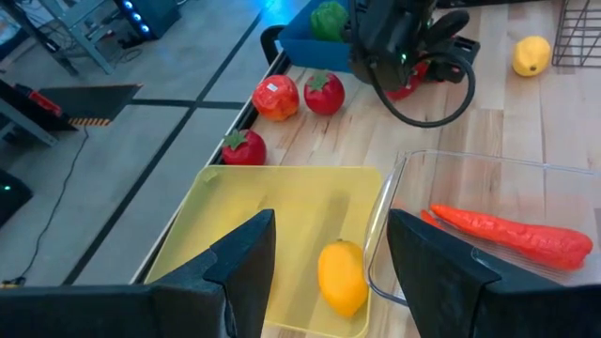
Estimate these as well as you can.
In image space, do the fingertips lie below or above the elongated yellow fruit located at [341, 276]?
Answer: above
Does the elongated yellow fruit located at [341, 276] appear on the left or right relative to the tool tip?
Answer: right
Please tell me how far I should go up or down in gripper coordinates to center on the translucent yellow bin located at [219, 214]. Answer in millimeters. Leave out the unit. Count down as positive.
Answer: 160
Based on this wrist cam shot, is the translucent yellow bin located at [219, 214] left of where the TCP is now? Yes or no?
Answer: yes
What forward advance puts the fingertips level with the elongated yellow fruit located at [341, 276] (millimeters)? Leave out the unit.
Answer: 156
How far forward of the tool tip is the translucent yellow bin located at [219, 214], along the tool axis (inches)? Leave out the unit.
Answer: 12.2
